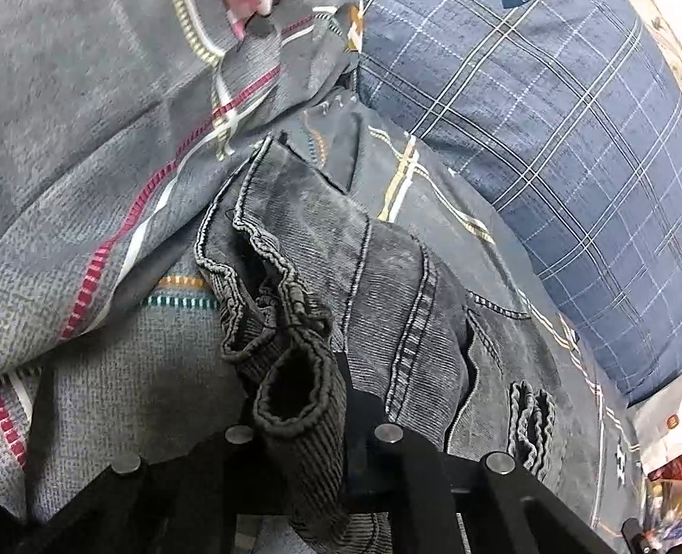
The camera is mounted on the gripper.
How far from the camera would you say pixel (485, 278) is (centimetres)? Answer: 33.5 centimetres
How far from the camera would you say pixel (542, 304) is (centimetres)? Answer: 41.3 centimetres
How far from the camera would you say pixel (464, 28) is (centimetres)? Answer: 34.6 centimetres
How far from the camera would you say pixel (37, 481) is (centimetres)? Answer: 7.5 centimetres
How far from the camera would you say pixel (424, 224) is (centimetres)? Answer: 31.0 centimetres
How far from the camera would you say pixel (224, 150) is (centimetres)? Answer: 19.1 centimetres
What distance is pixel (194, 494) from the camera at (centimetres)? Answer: 5.9 centimetres
